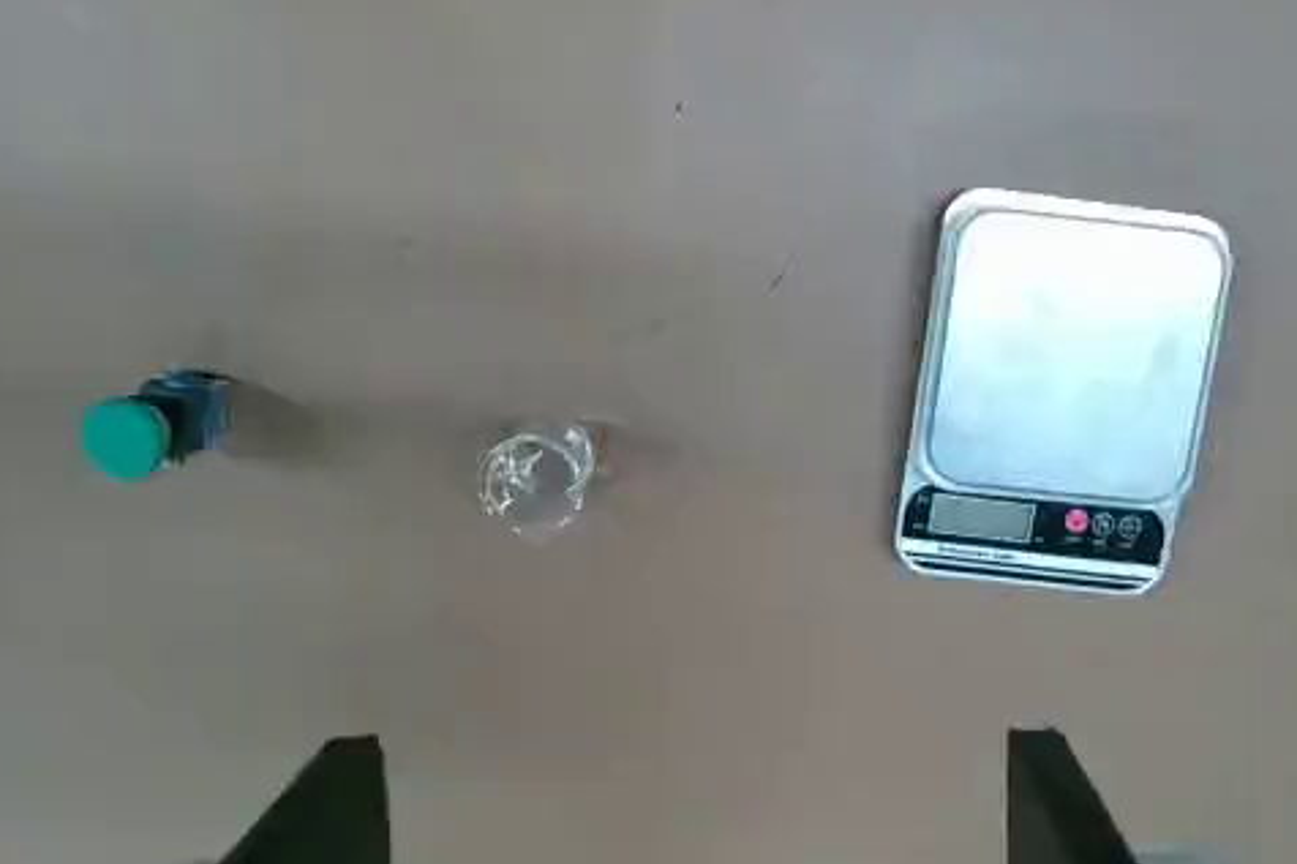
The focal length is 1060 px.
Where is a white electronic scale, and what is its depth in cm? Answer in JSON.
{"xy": [1066, 388], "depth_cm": 52.9}
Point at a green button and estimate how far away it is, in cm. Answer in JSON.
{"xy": [132, 434], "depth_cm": 48.1}
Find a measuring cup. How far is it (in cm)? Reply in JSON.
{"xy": [538, 481], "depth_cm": 56.5}
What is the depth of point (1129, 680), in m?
0.592
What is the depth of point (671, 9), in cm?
52.3
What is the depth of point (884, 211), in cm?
54.3
